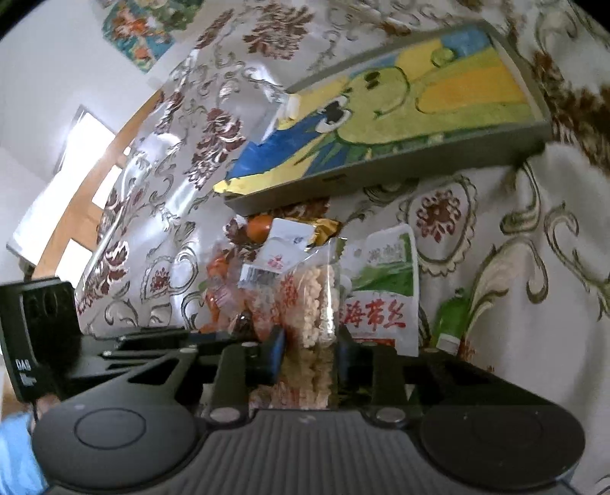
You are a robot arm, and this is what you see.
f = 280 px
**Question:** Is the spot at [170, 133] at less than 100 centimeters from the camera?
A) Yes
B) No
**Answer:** A

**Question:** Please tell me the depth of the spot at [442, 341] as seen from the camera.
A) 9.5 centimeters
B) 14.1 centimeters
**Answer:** B

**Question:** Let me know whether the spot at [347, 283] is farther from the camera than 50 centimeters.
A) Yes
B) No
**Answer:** B

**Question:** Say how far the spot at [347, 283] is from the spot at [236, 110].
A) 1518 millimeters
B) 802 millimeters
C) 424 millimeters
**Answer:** C

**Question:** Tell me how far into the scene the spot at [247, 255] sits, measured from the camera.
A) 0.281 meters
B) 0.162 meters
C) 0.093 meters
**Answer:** A

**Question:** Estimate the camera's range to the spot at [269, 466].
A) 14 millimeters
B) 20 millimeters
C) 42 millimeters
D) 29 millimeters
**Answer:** C

